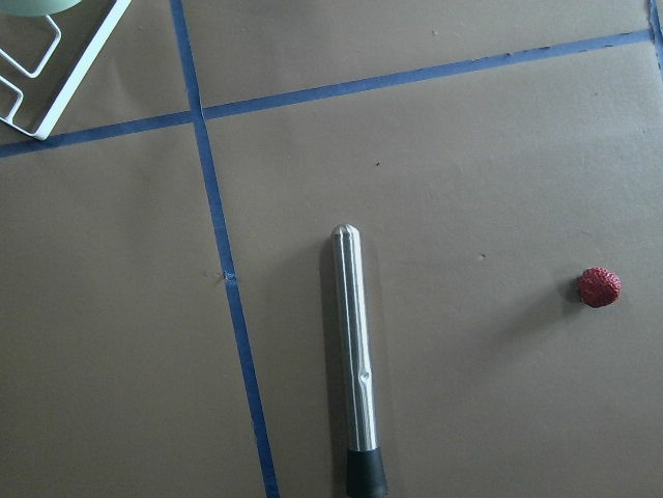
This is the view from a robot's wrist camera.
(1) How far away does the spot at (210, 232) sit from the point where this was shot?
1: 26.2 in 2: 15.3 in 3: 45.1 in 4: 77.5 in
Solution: 2
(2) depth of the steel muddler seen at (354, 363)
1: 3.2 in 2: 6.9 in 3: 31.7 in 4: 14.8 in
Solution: 4
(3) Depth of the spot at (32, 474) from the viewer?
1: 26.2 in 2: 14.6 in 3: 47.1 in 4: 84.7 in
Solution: 2
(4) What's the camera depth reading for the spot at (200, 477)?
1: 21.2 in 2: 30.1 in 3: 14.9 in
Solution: 3
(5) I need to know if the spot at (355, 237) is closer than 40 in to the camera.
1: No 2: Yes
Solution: 2
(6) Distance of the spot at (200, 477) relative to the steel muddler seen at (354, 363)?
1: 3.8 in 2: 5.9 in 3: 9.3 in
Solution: 2
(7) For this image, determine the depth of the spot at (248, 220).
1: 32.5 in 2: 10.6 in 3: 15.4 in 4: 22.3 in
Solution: 3
